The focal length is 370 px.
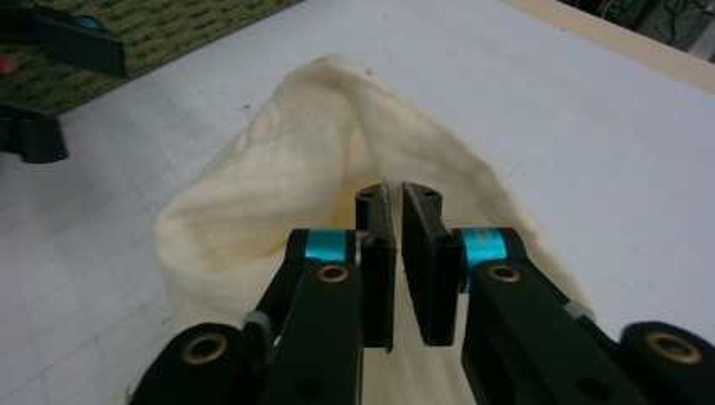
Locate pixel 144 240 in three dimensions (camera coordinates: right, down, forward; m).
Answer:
(-0.119, 0.022, 0.204)

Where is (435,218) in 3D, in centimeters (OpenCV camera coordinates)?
(1.9, 0.4, 9.1)

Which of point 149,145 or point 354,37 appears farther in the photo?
point 354,37

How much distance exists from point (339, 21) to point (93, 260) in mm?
265

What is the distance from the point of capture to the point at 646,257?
0.596 ft

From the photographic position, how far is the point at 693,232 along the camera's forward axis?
0.188 metres

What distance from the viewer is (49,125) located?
0.144 metres

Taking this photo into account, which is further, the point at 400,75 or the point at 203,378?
the point at 400,75

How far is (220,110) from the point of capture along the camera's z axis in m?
0.264

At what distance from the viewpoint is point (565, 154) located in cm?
22.3

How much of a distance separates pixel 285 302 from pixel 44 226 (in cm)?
22.1

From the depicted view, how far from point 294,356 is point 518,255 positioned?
5.2cm

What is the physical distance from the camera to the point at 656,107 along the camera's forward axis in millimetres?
242

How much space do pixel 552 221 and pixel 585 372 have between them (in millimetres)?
166

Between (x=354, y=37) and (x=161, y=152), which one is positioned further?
(x=354, y=37)

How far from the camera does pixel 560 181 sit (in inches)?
8.32

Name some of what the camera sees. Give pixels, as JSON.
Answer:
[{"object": "cloth", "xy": [279, 178]}]

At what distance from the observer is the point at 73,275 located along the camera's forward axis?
0.635ft
